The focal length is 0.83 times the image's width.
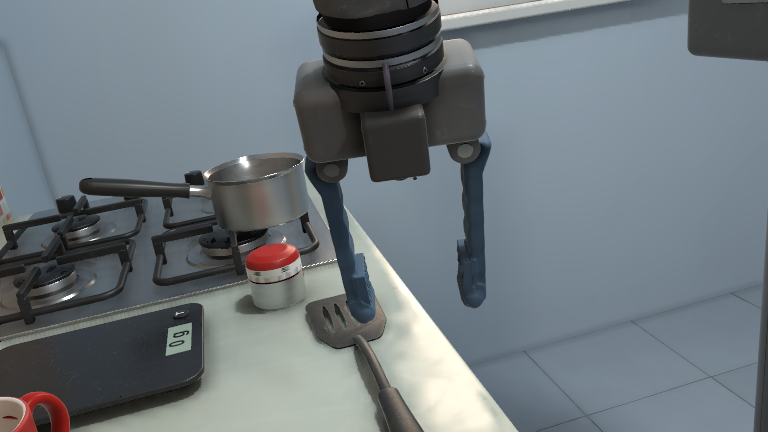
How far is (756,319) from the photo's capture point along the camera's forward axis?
2.087m

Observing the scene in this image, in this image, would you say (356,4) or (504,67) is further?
(504,67)

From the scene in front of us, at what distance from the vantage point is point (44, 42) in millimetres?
1482

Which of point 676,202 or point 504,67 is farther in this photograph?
point 676,202

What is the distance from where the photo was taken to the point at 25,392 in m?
0.587

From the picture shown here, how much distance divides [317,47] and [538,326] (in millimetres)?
1134

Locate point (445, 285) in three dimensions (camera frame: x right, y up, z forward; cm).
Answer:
(18.8, -21.2, 195.2)

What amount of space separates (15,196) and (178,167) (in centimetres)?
40.3

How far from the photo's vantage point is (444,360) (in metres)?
0.574

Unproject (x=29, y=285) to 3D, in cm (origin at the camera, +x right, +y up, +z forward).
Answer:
(-42.9, -8.4, 77.2)

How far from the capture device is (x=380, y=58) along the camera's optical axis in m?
0.308

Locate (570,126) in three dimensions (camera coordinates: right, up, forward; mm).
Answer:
(558, 268, 1910)

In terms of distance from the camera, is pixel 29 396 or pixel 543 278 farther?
pixel 543 278

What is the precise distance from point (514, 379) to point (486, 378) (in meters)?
0.086

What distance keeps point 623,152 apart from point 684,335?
628 millimetres

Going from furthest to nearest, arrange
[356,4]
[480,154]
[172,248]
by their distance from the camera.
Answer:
1. [172,248]
2. [480,154]
3. [356,4]

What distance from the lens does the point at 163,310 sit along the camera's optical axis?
2.343 ft

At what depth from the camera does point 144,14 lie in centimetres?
152.1

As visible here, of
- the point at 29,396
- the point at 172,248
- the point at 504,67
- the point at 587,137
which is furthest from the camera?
the point at 587,137

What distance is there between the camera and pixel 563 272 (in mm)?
2054

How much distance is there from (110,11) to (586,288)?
63.25 inches

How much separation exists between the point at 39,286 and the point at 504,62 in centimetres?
135.7

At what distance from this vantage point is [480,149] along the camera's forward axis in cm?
36.6
